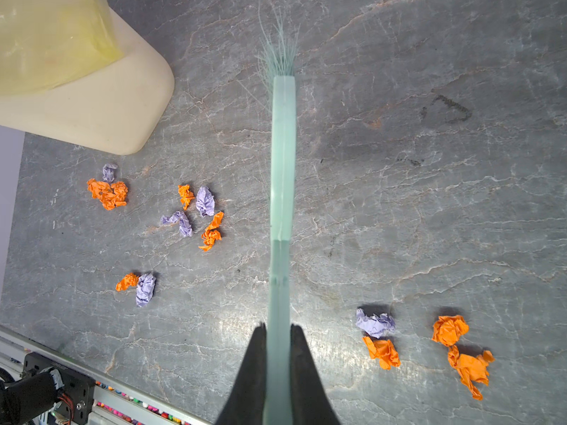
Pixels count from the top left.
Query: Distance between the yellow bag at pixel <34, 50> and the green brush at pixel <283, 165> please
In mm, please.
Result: My estimate is 328 mm.
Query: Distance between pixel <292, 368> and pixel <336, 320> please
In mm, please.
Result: My estimate is 247 mm.
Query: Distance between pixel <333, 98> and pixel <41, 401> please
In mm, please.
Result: My estimate is 661 mm.
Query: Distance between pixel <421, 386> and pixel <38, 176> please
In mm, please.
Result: My estimate is 795 mm.
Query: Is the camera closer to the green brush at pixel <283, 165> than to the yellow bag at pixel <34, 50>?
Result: Yep.
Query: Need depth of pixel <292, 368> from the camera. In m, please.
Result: It's 0.074 m away.
